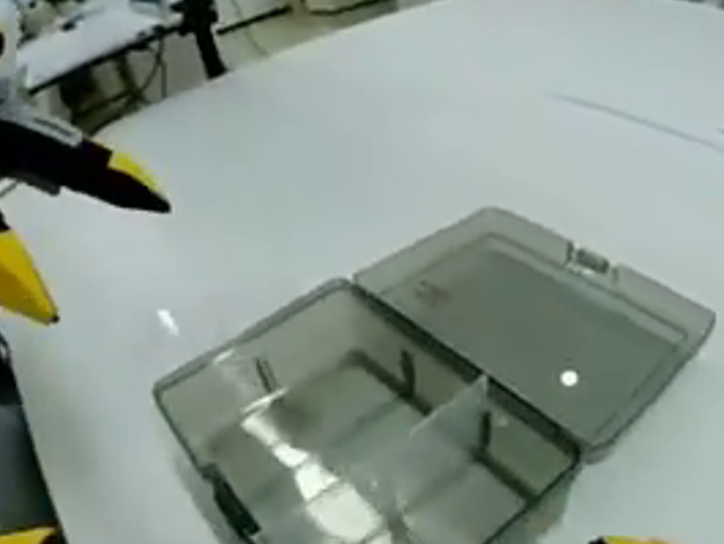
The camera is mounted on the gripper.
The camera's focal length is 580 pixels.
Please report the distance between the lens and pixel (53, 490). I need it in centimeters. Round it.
27cm
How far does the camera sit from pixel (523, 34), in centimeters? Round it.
79cm
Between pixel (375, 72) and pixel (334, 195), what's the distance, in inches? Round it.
13in
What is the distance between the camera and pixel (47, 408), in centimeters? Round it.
32cm
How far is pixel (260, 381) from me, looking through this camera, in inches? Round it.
12in
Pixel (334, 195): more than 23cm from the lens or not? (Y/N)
Y
